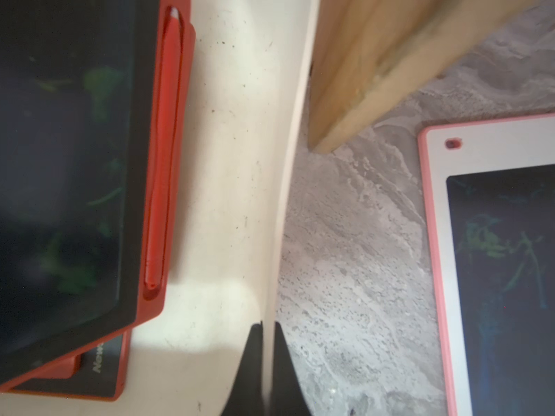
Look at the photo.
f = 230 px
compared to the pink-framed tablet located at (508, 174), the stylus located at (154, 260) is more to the left in this shot.
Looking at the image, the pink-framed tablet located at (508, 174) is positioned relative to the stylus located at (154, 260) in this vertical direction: up.
